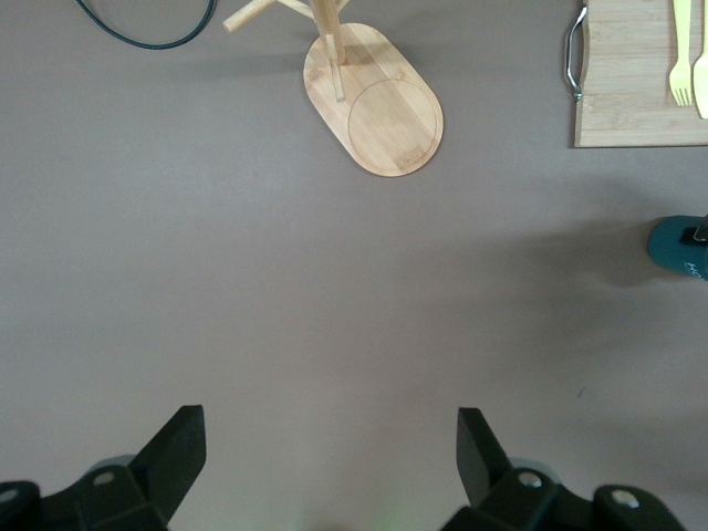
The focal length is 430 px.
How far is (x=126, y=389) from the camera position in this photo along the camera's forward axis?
2.167 feet

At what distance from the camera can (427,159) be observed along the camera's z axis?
584 millimetres

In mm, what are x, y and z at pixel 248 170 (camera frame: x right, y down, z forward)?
(-154, -140, 603)

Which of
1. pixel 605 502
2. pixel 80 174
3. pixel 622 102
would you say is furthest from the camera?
pixel 80 174

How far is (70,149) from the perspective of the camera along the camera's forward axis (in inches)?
23.85

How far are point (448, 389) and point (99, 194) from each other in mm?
588

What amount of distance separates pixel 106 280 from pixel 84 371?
0.496 ft

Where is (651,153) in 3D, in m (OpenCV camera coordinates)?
(0.403, -0.161, 0.584)

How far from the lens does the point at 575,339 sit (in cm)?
62.8

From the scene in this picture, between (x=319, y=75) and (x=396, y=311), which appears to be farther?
(x=396, y=311)

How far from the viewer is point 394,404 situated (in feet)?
2.137

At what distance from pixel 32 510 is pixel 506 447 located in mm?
673

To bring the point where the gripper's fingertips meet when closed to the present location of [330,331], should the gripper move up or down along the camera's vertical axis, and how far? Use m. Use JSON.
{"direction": "down", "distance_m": 0.028}

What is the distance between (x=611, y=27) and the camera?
0.545 metres

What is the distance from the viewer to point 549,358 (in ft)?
2.079

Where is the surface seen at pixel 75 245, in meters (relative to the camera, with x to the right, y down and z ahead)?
(-0.416, -0.037, 0.627)

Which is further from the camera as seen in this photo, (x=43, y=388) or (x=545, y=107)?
(x=43, y=388)

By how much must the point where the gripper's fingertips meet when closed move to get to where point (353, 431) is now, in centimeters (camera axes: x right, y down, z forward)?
(0.4, 18.7, 49.6)

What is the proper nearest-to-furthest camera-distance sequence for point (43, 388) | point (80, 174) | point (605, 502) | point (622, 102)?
point (605, 502) → point (622, 102) → point (80, 174) → point (43, 388)

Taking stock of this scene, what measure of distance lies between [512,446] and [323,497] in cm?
30.8

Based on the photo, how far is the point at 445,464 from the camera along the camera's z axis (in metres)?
0.664

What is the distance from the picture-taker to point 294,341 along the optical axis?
64.0 cm

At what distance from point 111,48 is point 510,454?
827 mm

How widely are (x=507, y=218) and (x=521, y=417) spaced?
0.303 m

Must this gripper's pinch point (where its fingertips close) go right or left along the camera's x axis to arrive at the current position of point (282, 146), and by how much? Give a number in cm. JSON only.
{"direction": "left", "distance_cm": 9.4}

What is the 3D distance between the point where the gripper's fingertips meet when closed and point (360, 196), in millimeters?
471
